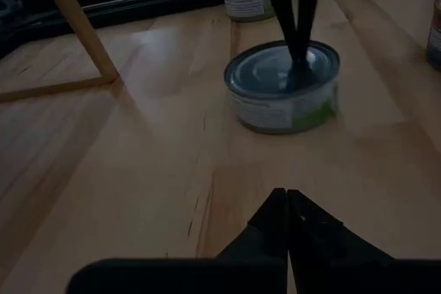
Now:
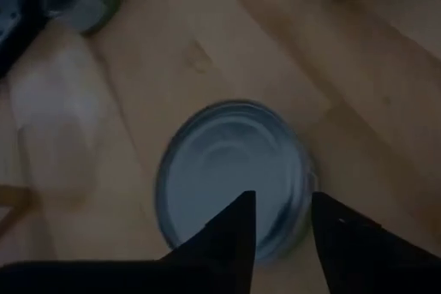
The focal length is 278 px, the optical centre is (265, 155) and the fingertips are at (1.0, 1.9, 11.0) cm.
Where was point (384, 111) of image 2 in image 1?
out of view
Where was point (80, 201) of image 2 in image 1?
[154, 99]
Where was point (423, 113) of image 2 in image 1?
out of view
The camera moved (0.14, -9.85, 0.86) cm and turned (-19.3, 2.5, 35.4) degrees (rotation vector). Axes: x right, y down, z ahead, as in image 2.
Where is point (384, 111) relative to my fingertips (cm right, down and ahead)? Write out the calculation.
In image 1: out of view, so can't triangulate
Depth by eye ≈ 14.0 cm
Right of the camera = (x - centre x) · depth / focal length = (384 - 265) · 14.0 / 278 = 6.0 cm
Down from the camera = (y - centre y) · depth / focal length = (111 - 155) · 14.0 / 278 = -2.2 cm
Offset = (right, down, depth) - fingertips = (6.0, -2.2, 14.0) - (1.0, 1.9, 11.0) = (5.0, -4.1, 3.0) cm
Between the fingers? no
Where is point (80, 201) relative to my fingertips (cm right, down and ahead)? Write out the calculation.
In image 1: (154, 99)
Lens distortion: small
With the camera's turn undone = (154, 99) rotated by (19.3, -2.5, -35.4) degrees = (87, 87)
Parallax in y = 87 - 201 = -114 px
Pixels from centre = 87 - 155 = -68 px
Depth = (focal length · move down - pixels from centre · move ahead) / parallax = (278 · (-9.85) - (-68) · 0.86) / (-114) = (-2738.3 - (-58.48)) / (-114) = -2679.82 / (-114) = 23.5 cm
Right of the camera ≈ -15.8 cm
Down from the camera ≈ 3.9 cm
Offset = (right, down, depth) - fingertips = (-15.8, 3.9, 23.5) - (1.0, 1.9, 11.0) = (-16.8, 2.0, 12.5) cm
Between the fingers? no
